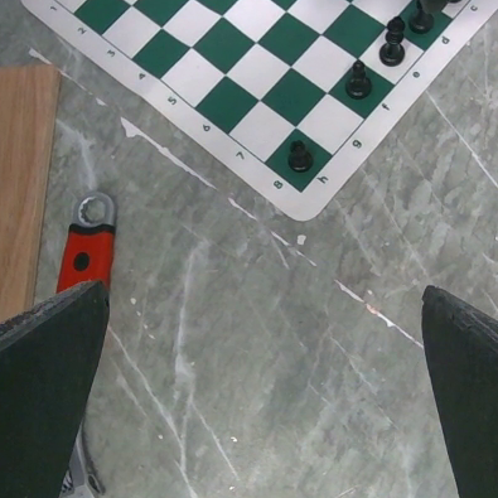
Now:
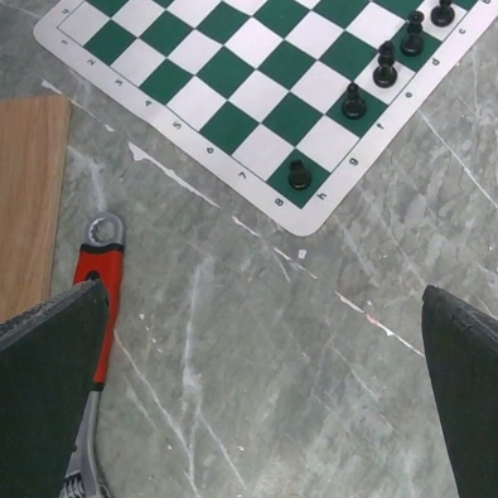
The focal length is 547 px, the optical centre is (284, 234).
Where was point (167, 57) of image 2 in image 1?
[162, 27]
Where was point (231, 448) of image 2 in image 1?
[224, 439]
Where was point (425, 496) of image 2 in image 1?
[422, 491]
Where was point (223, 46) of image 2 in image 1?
[222, 17]
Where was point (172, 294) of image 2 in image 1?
[164, 278]
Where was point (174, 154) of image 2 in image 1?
[169, 131]
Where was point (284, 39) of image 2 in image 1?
[286, 12]
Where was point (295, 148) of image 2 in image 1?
[296, 128]
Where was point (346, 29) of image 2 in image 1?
[352, 2]
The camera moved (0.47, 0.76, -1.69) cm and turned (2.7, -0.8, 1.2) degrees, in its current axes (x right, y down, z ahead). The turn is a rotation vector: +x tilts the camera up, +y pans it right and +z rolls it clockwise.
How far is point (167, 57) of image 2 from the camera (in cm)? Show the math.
Match in image 1: (162, 27)
Lens distortion: small
Without the rotation = (162, 27) rotated by (-2.7, 0.8, -1.2) degrees = (168, 59)
Shift in y = 59 - 57 = 2 px, too small to triangulate
Depth ≈ 47.6 cm
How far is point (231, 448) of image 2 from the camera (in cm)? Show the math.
Match in image 1: (224, 439)
Lens distortion: small
Without the rotation = (224, 439) rotated by (-2.7, 0.8, -1.2) degrees = (235, 470)
Shift in y = 470 - 448 = 22 px
Pixels from centre = 470 - 234 = 236 px
Depth = (focal length × move down - pixels from centre × move ahead) / shift = (547 × 0.76 - 236 × (-1.69)) / 22 = (415.72 - (-398.84)) / 22 = 814.56 / 22 = 37.0 cm
